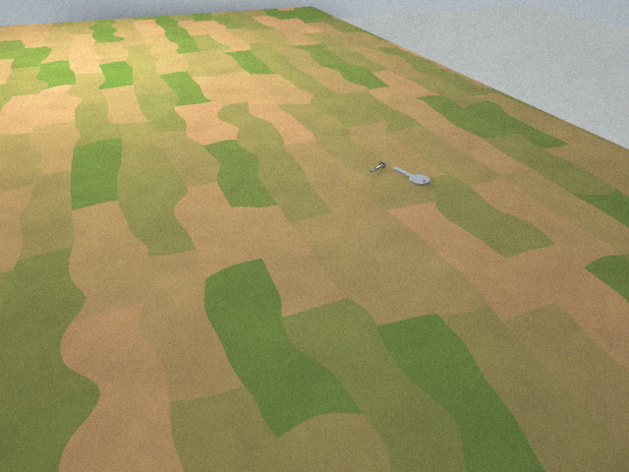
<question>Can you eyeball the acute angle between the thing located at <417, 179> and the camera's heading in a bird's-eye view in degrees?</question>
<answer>approx. 39°</answer>
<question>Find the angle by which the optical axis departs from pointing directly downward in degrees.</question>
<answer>approx. 56°</answer>
